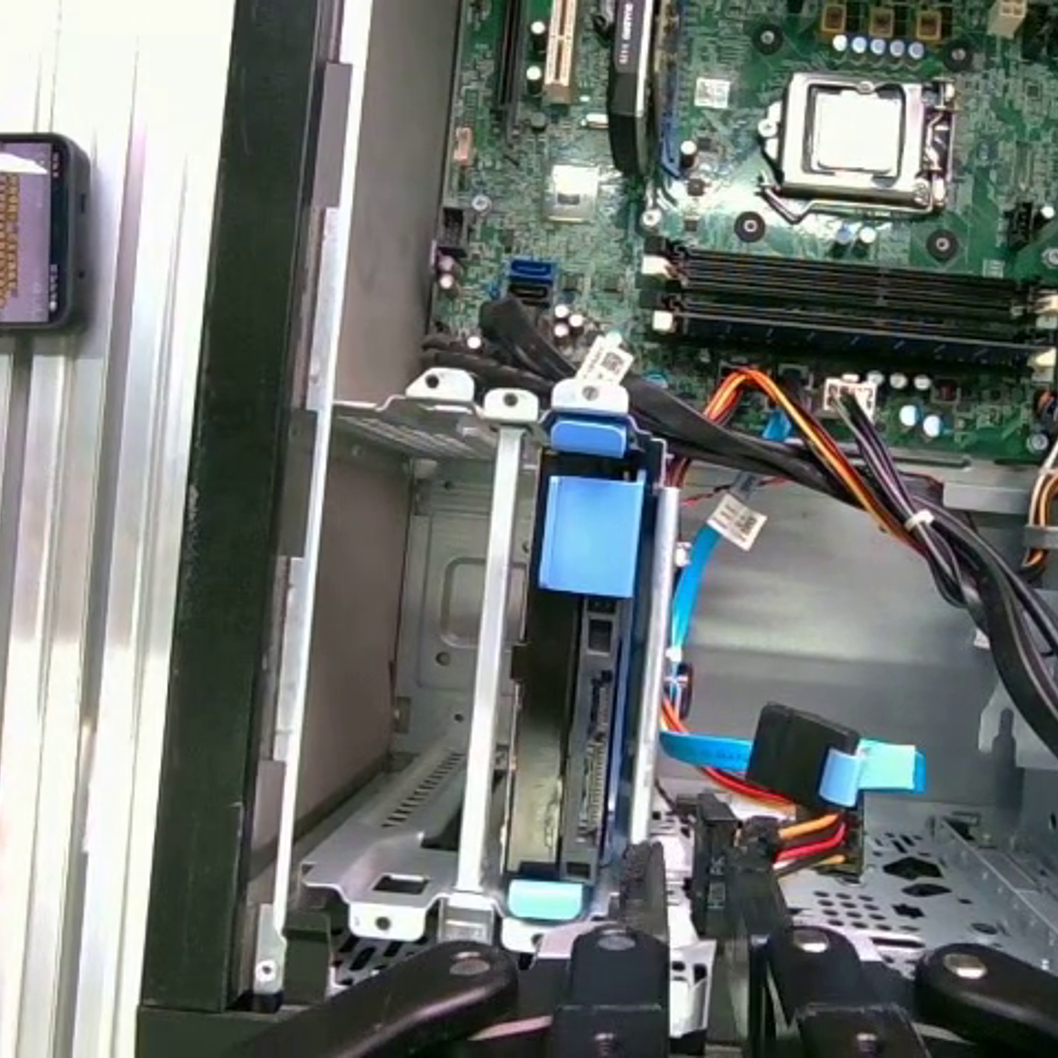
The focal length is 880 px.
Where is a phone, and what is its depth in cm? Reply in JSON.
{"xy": [14, 192], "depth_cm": 34.7}
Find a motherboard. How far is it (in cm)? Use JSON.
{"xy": [816, 192], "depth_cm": 33.7}
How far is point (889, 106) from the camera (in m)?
0.336
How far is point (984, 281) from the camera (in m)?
0.333
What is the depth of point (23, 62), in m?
0.358
